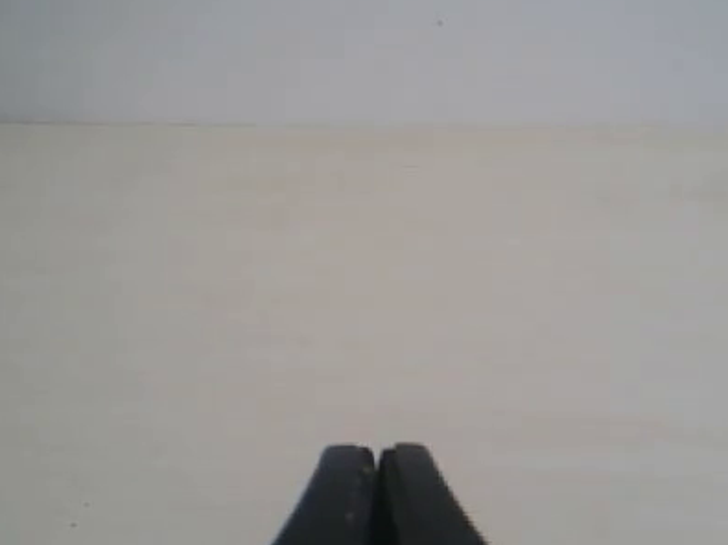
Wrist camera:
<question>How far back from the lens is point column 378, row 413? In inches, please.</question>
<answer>16.1 in.</answer>
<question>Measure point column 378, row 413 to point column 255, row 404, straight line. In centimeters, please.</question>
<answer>5.6 cm.</answer>
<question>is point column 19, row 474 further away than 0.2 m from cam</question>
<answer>Yes.</answer>
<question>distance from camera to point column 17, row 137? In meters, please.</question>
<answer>0.638 m.</answer>
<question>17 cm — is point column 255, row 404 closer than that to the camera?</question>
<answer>No.</answer>
